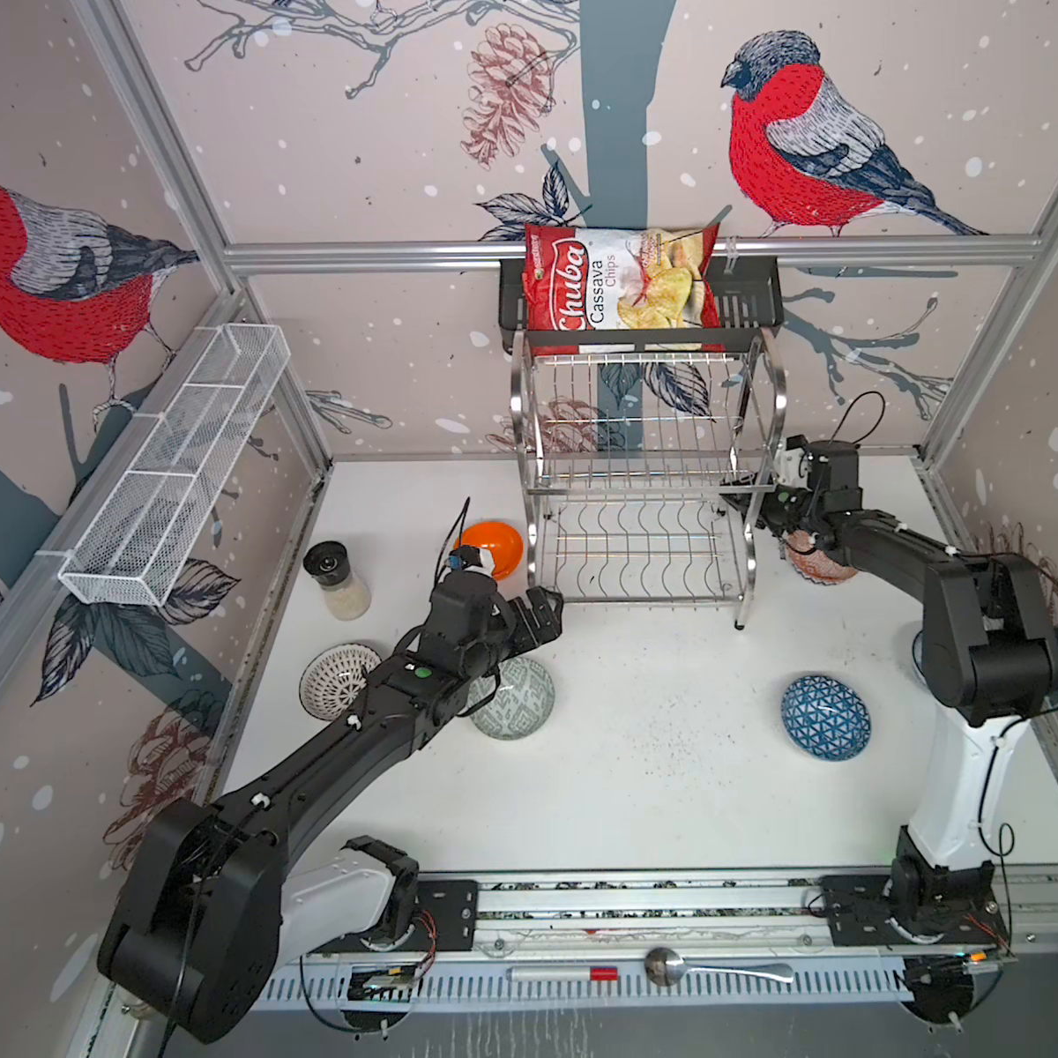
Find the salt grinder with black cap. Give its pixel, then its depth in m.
(329, 562), 0.948 m
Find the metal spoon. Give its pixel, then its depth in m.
(664, 967), 0.689 m
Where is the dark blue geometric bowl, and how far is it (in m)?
(820, 714), 0.897 m
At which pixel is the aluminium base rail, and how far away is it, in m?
(657, 938), 0.731 m
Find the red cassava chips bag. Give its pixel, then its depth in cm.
(578, 277), 90.8 cm
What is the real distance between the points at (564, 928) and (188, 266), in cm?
100.8
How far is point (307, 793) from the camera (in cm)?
47.0
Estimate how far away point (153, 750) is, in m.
0.82
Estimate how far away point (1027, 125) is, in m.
0.86
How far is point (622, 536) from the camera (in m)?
1.05
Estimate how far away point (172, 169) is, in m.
0.85
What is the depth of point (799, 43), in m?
0.80
